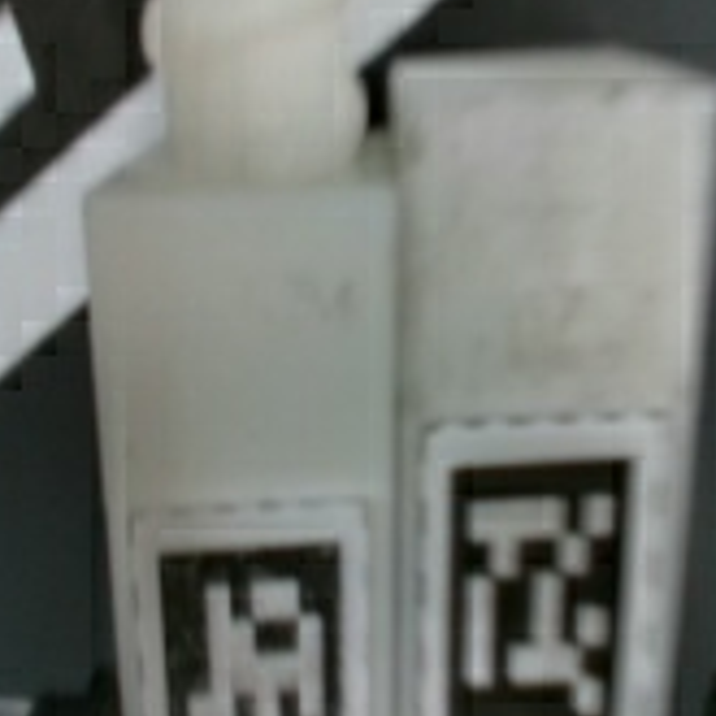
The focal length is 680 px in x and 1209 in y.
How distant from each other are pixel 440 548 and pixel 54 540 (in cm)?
6.4

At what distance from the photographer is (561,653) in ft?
0.254

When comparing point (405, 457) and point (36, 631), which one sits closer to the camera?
point (405, 457)

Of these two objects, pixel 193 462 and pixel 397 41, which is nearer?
pixel 193 462

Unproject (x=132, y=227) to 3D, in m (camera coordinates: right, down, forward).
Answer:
(-0.022, -0.007, 0.069)

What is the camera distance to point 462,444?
7.3 centimetres

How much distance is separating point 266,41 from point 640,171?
0.128 feet

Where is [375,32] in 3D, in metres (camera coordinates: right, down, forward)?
(0.002, -0.025, 0.093)

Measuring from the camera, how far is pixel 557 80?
0.225 feet

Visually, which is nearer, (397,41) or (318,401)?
(318,401)

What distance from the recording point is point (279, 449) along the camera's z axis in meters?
0.073

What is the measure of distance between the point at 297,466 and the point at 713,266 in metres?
0.065

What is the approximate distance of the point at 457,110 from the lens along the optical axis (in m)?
0.067

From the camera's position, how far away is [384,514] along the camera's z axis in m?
0.075

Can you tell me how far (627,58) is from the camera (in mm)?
89

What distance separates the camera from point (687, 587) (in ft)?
0.353

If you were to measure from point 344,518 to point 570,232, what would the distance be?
2.9 centimetres

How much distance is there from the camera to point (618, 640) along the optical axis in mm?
77

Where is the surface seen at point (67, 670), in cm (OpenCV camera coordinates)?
(-4.7, 2.8, 11.1)

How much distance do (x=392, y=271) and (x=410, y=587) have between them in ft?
0.068

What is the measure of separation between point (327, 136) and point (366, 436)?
0.059ft
